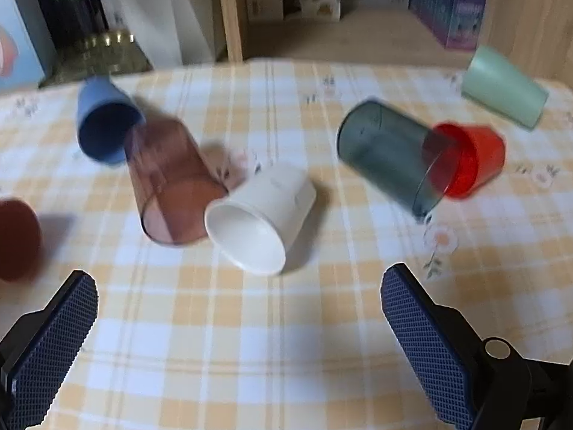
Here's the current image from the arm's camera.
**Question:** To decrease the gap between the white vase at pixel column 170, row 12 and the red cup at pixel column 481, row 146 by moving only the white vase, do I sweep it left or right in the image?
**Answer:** right

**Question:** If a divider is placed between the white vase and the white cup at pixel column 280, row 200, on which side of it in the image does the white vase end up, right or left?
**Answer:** left

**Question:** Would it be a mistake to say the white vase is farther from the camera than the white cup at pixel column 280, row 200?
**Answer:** no

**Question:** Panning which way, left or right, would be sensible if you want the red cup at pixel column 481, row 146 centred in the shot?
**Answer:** right

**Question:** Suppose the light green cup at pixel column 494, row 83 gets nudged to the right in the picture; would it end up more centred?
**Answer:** no

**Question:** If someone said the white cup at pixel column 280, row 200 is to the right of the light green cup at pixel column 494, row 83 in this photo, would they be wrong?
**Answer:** yes

